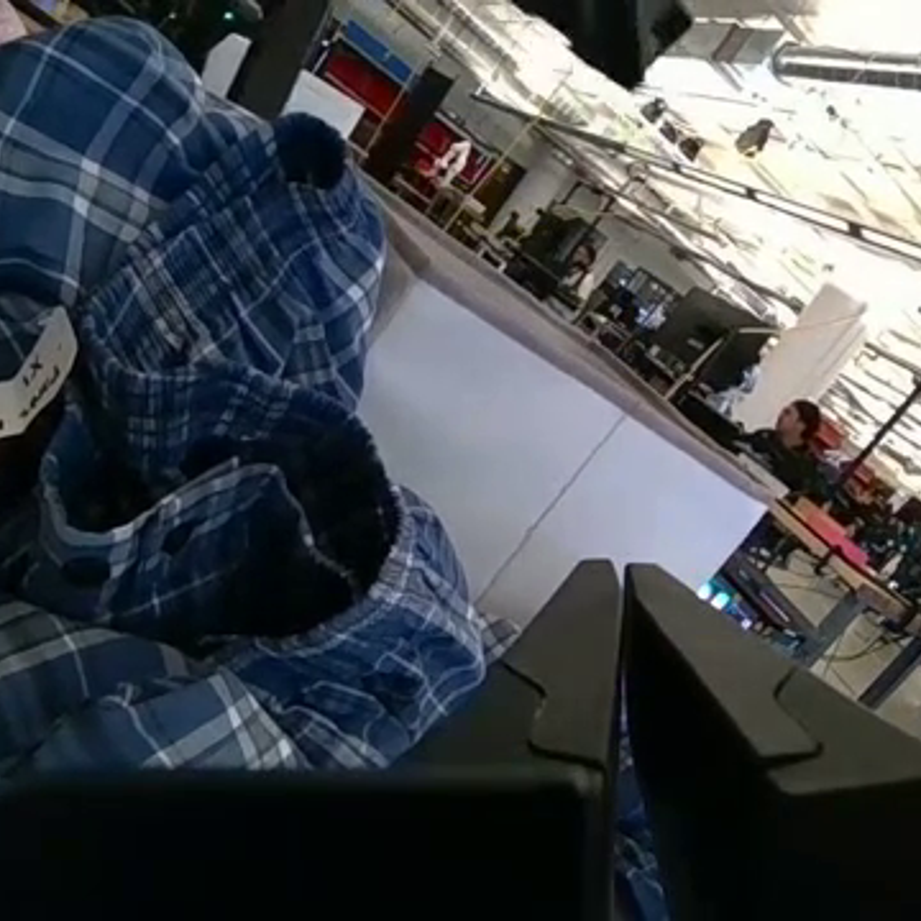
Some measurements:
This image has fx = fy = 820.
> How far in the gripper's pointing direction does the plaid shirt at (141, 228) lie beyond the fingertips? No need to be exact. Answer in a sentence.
In the pointing direction, the distance still to close between the jaws and the plaid shirt at (141, 228) is 0.14 m.
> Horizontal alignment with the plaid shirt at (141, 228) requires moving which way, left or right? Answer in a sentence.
Relative to the end effector, the plaid shirt at (141, 228) falls on the left.
